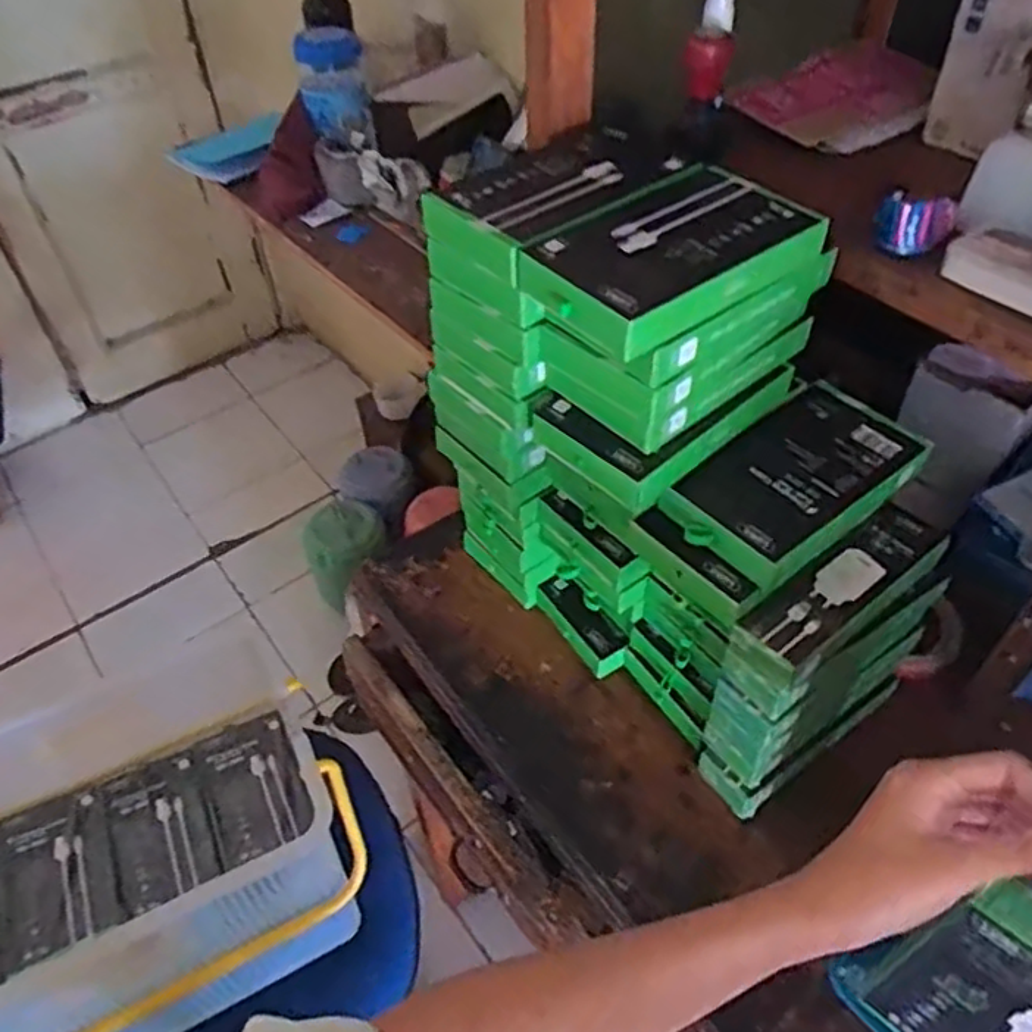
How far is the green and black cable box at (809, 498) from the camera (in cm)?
52.5
